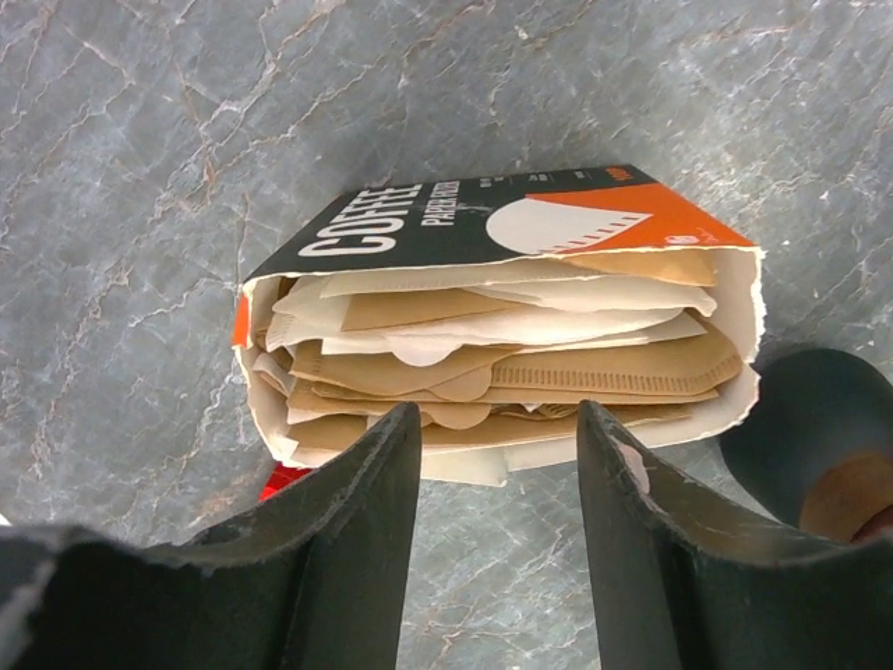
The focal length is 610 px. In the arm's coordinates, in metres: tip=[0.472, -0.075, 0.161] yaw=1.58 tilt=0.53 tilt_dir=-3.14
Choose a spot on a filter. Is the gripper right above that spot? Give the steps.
Filter: pixel (533, 226)
Going straight down, the gripper lands at: (497, 368)
Gap right in the picture ≈ 0.011 m
Gap up in the picture ≈ 0.038 m
Picture right, in the arm's axes = (cos(yaw), sin(yaw)) = (cos(1.58), sin(1.58)) = (-0.009, 1.000)
Picture up, in the arm's axes = (-sin(yaw), cos(yaw)) = (-1.000, -0.009)
Move = gap right · picture right + gap up · picture up = 0.011 · (-0.009, 1.000) + 0.038 · (-1.000, -0.009) = (-0.038, 0.011) m
New position = tip + move = (0.472, -0.075) + (-0.038, 0.011) = (0.434, -0.064) m
Length of the move = √((-0.038)² + 0.011²) = 0.040 m
Lined up (within 0.02 m)? 0.040 ≥ 0.02, so no
